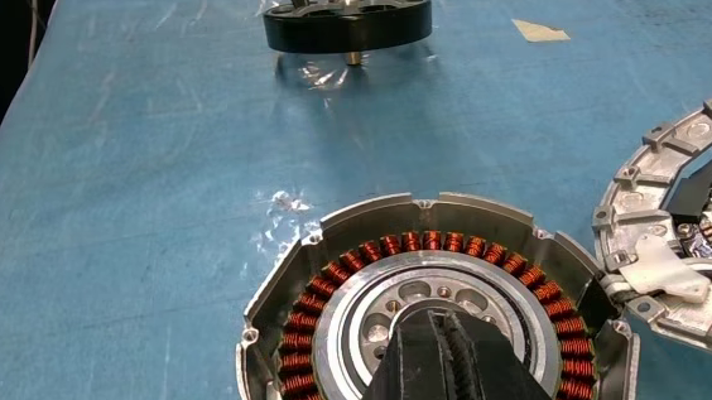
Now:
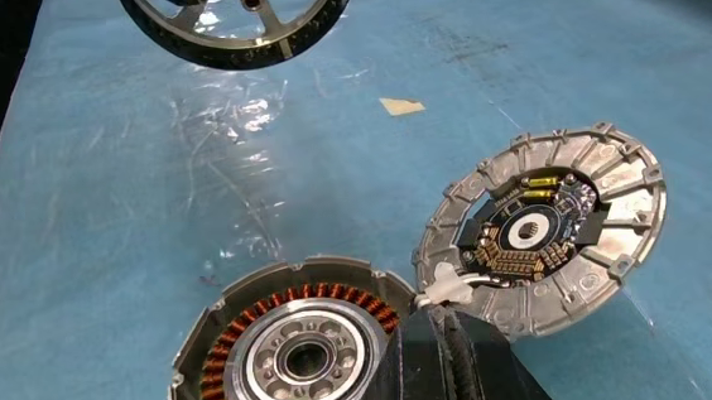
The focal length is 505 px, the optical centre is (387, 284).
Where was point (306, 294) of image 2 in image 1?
[432, 245]
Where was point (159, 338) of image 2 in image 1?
[218, 269]
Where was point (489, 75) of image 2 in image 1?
[652, 11]
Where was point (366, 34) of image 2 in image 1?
out of view
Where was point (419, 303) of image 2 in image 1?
[611, 287]
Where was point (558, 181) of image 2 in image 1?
out of view
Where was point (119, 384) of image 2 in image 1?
[161, 319]
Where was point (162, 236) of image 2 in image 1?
[233, 141]
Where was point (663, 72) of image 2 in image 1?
out of view
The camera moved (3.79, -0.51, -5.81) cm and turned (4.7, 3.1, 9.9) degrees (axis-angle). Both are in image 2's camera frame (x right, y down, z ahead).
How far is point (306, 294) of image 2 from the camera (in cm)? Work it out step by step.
In image 1: (432, 245)
Lens distortion: small
Without the rotation = (432, 245) rotated by (-4.7, -3.1, -9.9) degrees = (401, 282)
Parallax in x = 401 - 306 = 95 px
Pixels from centre = 401 - 387 = 14 px
Depth = (focal length × move right - pixels from centre × move ahead) / parallax = (505 × 3.79 - 14 × (-5.81)) / 95 = (1913.95 - (-81.34)) / 95 = 1995.29 / 95 = 21.0 cm
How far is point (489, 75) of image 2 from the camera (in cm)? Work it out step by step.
In image 1: (652, 11)
Lens distortion: small
Without the rotation = (652, 11) rotated by (-4.7, -3.1, -9.9) degrees = (564, 32)
Parallax in x = 564 - 489 = 75 px
Pixels from centre = 564 - 387 = 177 px
Depth = (focal length × move right - pixels from centre × move ahead) / parallax = (505 × 3.79 - 177 × (-5.81)) / 75 = (1913.95 - (-1028.37)) / 75 = 2942.32 / 75 = 39.2 cm
